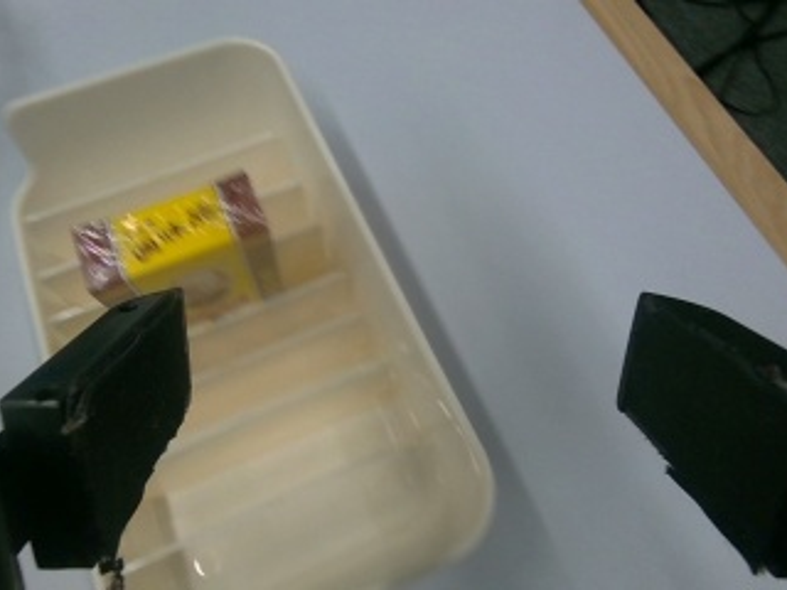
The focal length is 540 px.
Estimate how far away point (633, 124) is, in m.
0.347
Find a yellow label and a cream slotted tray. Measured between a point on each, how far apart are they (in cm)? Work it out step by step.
Yellow label: at (175, 244), depth ~ 16.7 cm
Cream slotted tray: at (320, 487), depth ~ 25.8 cm
Gap in the image plane ~ 11.6 cm
Depth gap = 25.8 - 16.7 = 9.1 cm
Distance = sqrt(gap in the image plane**2 + depth gap**2) = sqrt(11.6**2 + 9.1**2) = 14.7 cm
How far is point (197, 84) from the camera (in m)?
0.254
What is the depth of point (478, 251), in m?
0.310
